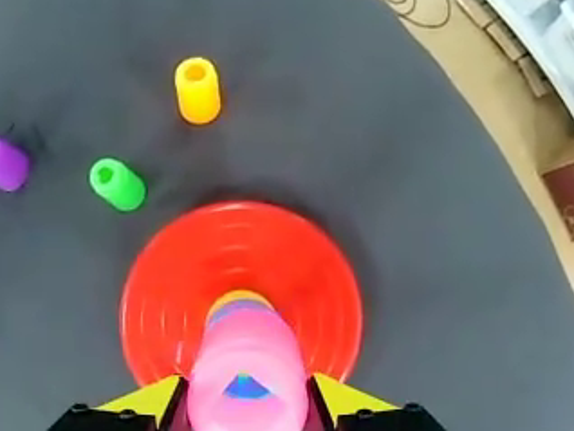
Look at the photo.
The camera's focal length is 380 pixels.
the point at column 439, row 55 further from lens than the orange cylinder at column 195, row 91
Answer yes or no.
=> Yes.
Distance from camera to the green cylinder at column 116, row 183: does it exceed 100 mm? Answer yes or no.
=> Yes.
How far is the pink cylinder at column 248, row 390 from me, looking through this camera in millimeters?
=> 109 mm.
Length of the straight line joining the pink cylinder at column 248, row 390 and the green cylinder at column 116, row 183 in millimeters?
=> 166 mm.
Please verify whether the lens is less than 180 mm from the point at column 277, row 412. Answer yes or no.
=> Yes.
What's the distance to the point at column 432, row 58 from the camera position in millimeters?
=> 329 mm.
When you look at this picture and think about how far things are from the camera, which would you say is nearer, the point at column 71, row 392 or the point at column 522, row 352?
=> The point at column 71, row 392.
How far does the camera sit from the point at column 500, row 428 in millimeters?
=> 283 mm.
